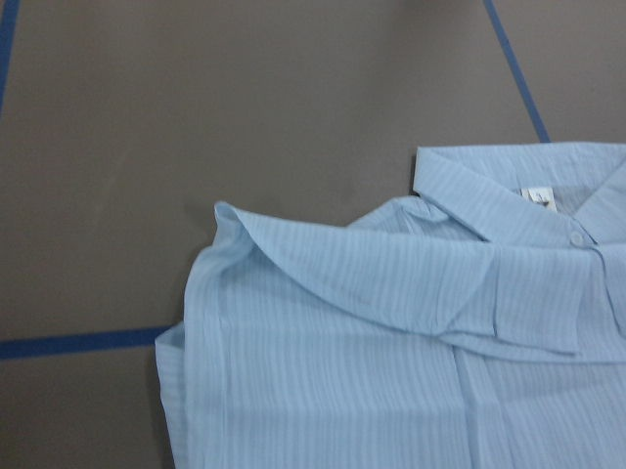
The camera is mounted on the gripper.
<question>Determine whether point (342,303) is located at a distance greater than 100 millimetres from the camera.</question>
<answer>Yes</answer>
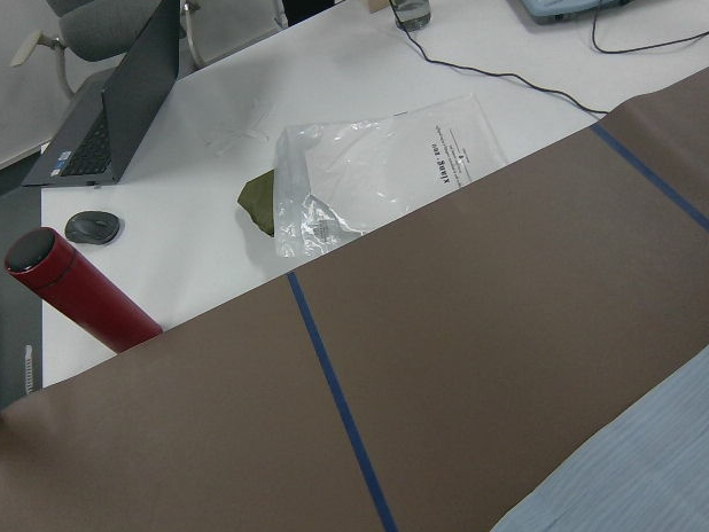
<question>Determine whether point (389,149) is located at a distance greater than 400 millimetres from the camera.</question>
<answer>Yes</answer>
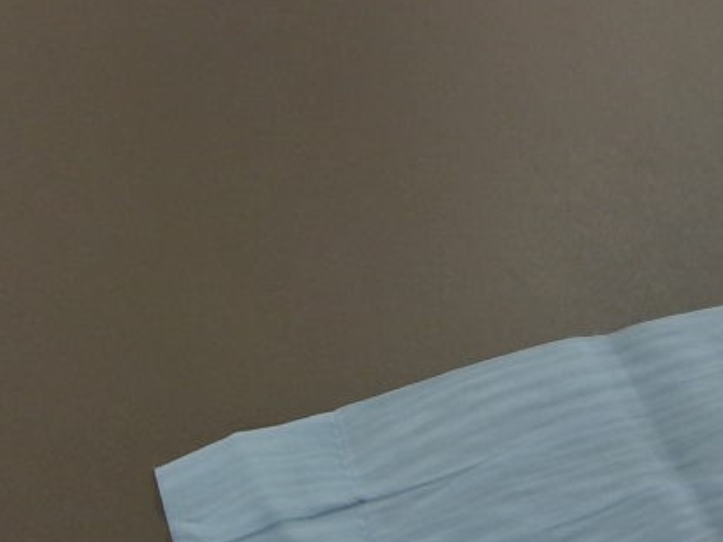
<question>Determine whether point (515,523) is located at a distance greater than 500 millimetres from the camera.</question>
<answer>No</answer>
